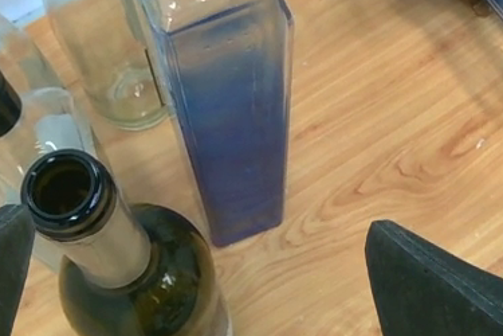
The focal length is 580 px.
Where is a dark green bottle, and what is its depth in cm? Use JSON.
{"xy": [140, 293], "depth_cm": 24.1}
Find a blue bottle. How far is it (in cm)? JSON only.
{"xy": [219, 15], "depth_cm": 22.5}
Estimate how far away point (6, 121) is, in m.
0.259
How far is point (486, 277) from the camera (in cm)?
10.2
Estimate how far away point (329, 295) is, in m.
0.436
